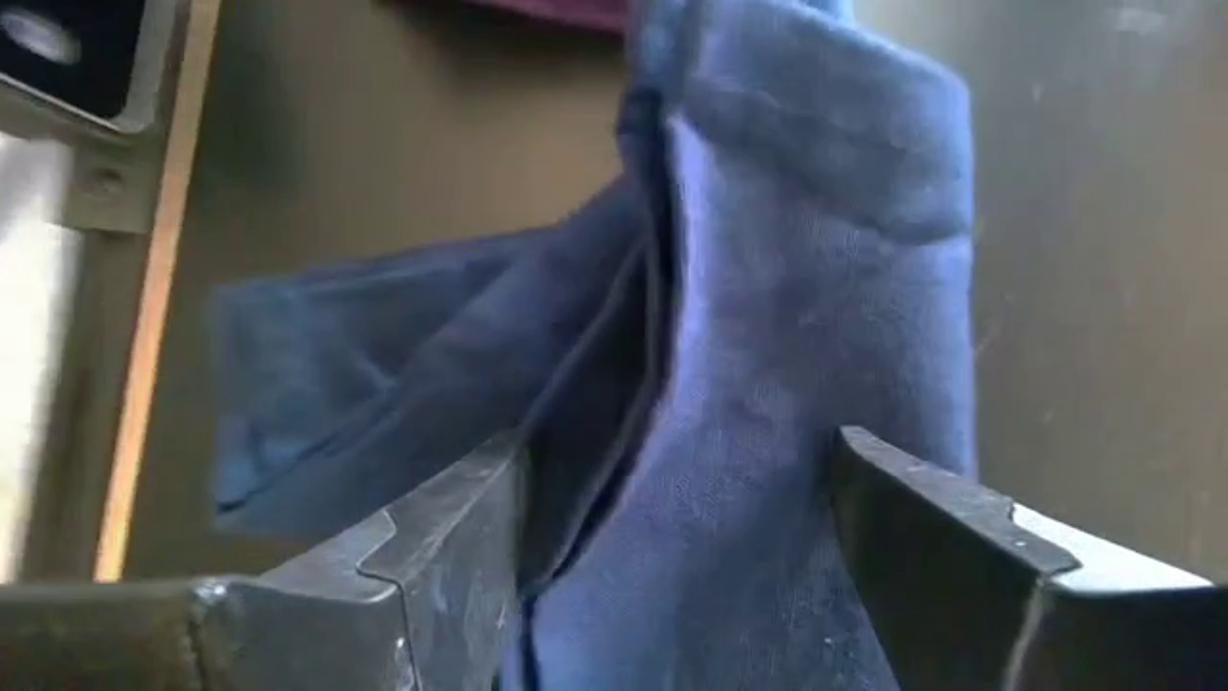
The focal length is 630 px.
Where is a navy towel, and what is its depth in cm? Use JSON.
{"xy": [726, 317], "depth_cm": 10.3}
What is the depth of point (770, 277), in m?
0.104
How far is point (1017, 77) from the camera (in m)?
0.128
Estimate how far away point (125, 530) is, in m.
0.137
